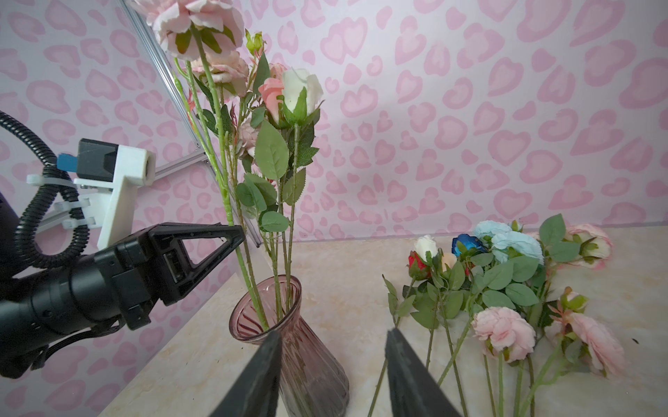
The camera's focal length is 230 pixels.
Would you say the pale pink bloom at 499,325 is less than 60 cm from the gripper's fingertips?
yes

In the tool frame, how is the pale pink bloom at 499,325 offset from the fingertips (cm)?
right: 23.5 cm; down: 19.1 cm; forward: 15.6 cm

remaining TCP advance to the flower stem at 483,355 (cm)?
15.2 cm

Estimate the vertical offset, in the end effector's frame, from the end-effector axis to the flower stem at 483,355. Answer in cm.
down: 24.6 cm

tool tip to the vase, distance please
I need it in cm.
29.1 cm

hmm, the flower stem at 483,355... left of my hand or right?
right

